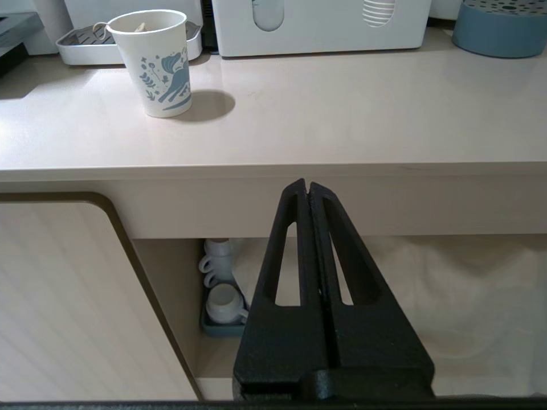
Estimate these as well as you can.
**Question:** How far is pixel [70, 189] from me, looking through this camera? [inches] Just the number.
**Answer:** 14.4

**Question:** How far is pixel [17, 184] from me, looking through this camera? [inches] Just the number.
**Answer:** 14.3

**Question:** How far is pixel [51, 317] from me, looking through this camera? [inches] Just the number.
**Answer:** 20.2

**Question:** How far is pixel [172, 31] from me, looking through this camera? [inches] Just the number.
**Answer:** 13.7

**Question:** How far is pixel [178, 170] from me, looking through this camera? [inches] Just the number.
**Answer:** 13.4

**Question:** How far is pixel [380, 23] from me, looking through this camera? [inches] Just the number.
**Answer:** 19.3

